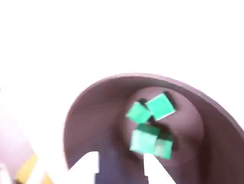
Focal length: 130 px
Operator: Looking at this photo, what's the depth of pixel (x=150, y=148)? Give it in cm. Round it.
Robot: roughly 15 cm
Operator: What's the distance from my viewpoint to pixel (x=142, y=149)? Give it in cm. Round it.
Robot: roughly 15 cm
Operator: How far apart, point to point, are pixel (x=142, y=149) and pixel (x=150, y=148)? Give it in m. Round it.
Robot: roughly 0.01 m
